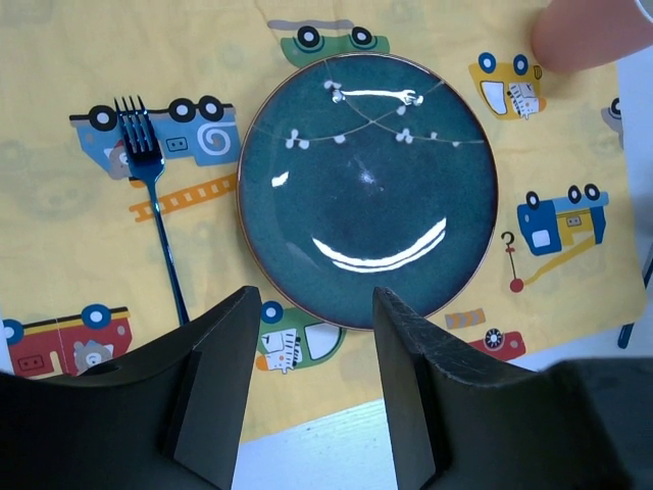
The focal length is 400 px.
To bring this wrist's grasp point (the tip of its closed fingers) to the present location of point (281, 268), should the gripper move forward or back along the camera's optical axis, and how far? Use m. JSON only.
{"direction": "forward", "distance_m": 0.144}

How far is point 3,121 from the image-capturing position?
0.875 ft

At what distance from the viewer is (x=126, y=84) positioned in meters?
0.28

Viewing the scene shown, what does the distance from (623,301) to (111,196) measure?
48.4cm

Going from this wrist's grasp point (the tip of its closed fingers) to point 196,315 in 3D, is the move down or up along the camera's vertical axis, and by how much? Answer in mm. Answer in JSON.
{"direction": "down", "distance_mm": 33}

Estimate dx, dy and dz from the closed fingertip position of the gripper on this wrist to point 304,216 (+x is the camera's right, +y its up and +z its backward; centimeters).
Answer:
(-1.4, 4.3, -16.2)

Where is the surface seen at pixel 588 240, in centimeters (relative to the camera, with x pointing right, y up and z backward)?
(25.7, 1.0, -39.2)

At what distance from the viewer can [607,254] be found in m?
0.40

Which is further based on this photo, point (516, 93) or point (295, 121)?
point (516, 93)

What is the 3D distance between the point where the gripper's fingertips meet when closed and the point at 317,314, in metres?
0.15

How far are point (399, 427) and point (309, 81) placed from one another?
10.31 inches

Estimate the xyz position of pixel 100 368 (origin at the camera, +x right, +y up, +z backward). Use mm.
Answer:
(-44, -22, -76)

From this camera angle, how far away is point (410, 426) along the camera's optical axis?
84 mm

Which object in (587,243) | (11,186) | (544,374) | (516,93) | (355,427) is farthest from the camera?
(587,243)

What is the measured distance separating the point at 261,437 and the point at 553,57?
41.7cm

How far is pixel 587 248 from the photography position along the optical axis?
0.39 meters

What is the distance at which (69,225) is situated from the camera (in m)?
0.28

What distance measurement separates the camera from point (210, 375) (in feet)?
0.30

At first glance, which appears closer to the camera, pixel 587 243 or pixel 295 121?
pixel 295 121

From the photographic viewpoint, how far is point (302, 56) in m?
0.32

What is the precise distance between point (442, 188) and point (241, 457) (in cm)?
27.4

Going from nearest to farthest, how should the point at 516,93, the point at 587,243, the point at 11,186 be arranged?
the point at 11,186, the point at 516,93, the point at 587,243

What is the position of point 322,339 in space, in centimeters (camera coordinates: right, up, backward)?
(-0.5, -7.3, -32.9)

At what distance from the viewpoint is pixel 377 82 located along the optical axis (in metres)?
0.31

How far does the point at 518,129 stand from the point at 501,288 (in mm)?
149

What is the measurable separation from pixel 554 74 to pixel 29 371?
0.51 metres

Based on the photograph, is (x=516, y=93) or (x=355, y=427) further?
(x=516, y=93)
